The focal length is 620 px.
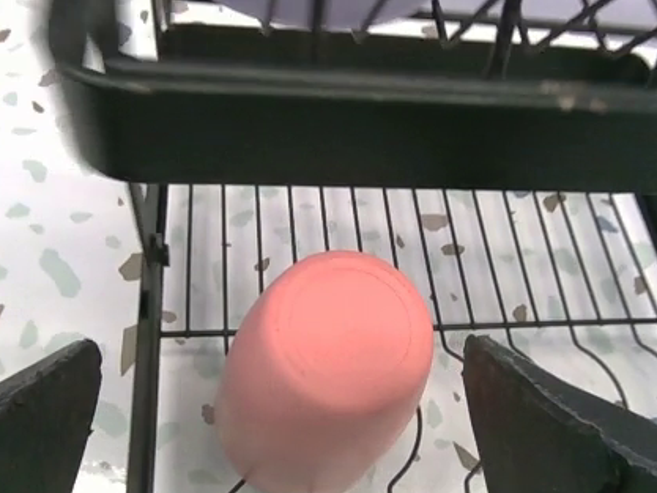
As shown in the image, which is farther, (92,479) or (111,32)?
(92,479)

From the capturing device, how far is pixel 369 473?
290 millimetres

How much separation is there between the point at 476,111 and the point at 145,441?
20.5 cm

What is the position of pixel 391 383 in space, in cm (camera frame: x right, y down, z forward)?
(1.9, 4.1, 18.3)

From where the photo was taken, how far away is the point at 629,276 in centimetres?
36.8

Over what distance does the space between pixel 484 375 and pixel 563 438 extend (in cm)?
4.0

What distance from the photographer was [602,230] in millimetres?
382

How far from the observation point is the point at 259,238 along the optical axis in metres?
0.341

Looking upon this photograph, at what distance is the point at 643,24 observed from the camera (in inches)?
18.92

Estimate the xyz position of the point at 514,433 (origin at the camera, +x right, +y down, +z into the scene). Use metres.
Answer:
(0.034, 0.035, 0.114)

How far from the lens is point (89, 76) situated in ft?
0.216

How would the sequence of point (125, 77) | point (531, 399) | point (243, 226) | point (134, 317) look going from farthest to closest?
point (243, 226) → point (134, 317) → point (531, 399) → point (125, 77)

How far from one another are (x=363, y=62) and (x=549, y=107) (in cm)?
28.3

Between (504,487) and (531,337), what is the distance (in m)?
0.232

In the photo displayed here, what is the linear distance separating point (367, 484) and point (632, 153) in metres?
0.240

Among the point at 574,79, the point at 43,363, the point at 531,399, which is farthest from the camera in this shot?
the point at 574,79

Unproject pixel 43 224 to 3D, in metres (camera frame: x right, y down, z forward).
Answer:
(-0.154, -0.012, 0.328)

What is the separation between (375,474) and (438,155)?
24.2 cm

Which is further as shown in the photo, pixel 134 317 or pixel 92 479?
pixel 134 317

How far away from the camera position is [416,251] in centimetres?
35.4

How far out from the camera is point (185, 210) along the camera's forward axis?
0.345 m

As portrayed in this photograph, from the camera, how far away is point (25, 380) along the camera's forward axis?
0.373 feet

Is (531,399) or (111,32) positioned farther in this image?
(531,399)
